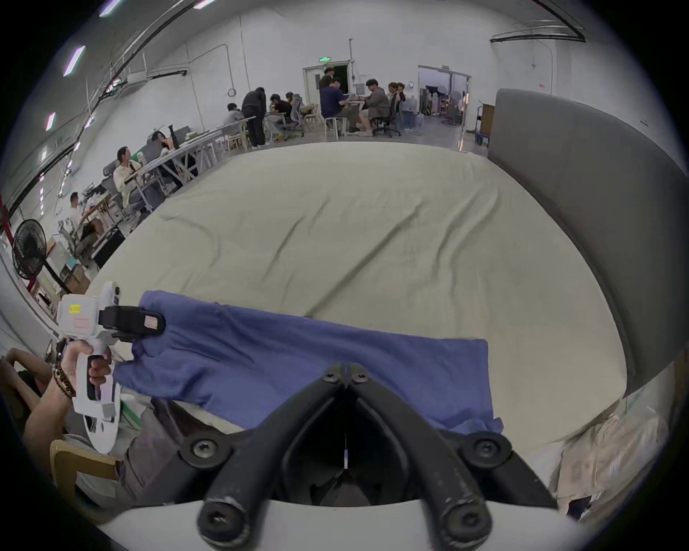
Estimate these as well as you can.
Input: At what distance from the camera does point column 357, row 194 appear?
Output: 59 cm
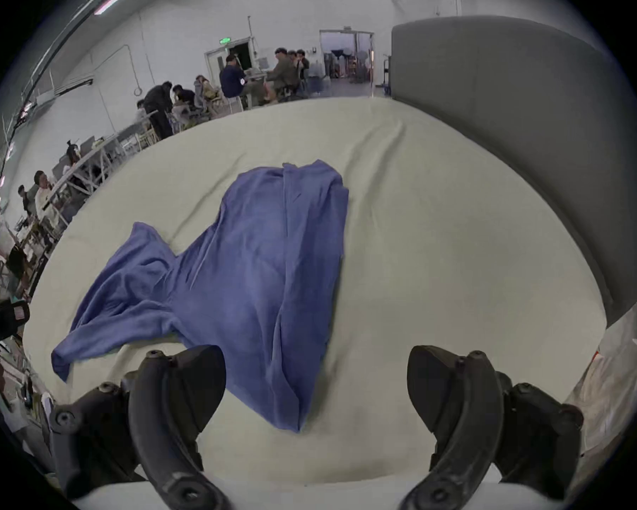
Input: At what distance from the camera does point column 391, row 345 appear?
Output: 16 cm
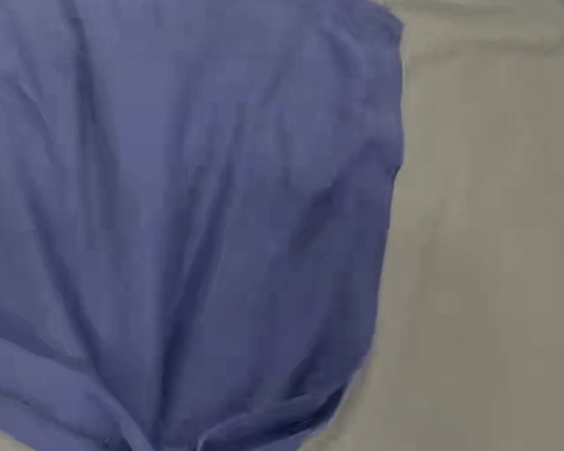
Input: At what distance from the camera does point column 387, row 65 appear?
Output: 27 cm
